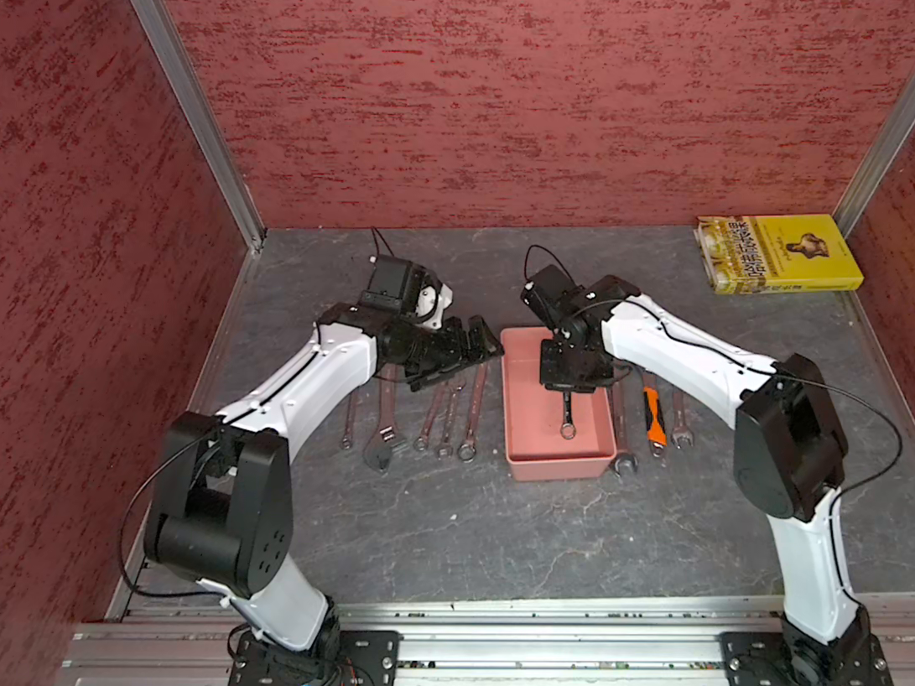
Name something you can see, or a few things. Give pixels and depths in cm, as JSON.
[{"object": "small combination wrench in box", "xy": [347, 443], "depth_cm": 94.3}, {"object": "small open end wrench", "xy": [444, 449], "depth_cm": 93.5}, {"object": "long silver combination wrench", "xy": [624, 457], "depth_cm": 92.8}, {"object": "yellow cardboard box", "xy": [803, 252], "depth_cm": 116.7}]
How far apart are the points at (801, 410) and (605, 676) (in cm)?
43.2
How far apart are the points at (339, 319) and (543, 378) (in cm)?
30.3
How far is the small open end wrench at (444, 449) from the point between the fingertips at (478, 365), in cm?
15.1
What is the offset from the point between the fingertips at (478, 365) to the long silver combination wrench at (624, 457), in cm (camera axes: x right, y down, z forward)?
22.1, 14.5, 3.6
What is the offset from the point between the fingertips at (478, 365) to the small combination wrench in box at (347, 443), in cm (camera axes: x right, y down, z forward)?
-20.7, 12.8, 5.2
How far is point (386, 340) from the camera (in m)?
0.664
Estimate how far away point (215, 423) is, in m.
0.479
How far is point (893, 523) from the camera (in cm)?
87.7
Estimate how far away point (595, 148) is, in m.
1.111
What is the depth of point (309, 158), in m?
1.130
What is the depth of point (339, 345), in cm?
60.5
